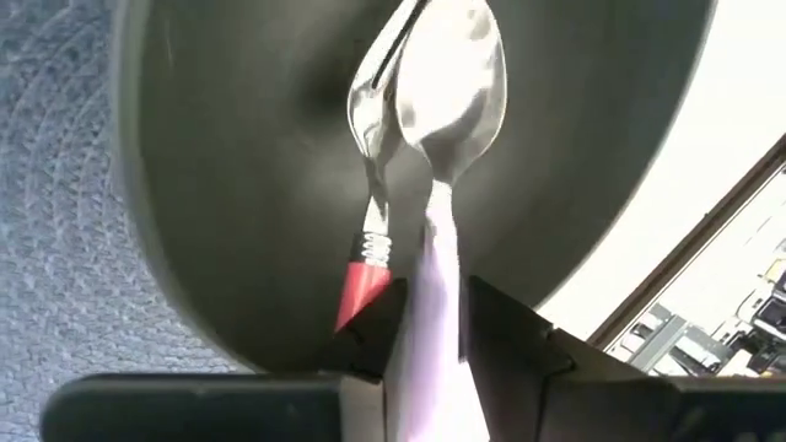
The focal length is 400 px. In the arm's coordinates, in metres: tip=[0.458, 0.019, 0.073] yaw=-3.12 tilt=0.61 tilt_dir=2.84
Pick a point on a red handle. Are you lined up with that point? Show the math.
Red handle: at (364, 285)
Going straight down, the gripper lands at: (329, 198)
Gap right in the picture ≈ -0.021 m (measured in the arm's xy plane; from this camera angle, the point appears right of the landing spot)
Gap up in the picture ≈ 0.010 m (measured in the arm's xy plane; from this camera angle, the point appears below the landing spot)
Picture right, in the arm's axes = (cos(yaw), sin(yaw)) = (cos(-3.12), sin(-3.12)) = (-1.000, -0.022)
Picture up, in the arm's axes = (-sin(yaw), cos(yaw)) = (0.022, -1.000)
Move = gap right × picture right + gap up × picture up = -0.021 × (-1.000, -0.022) + 0.010 × (0.022, -1.000) = (0.021, -0.010) m
New position = tip + move = (0.458, 0.019) + (0.021, -0.010) = (0.479, 0.009) m
Distance to move = √(0.021² + (-0.010)²) = 0.023 m
Lined up (within 0.02 m)? 0.023 ≥ 0.02, so no
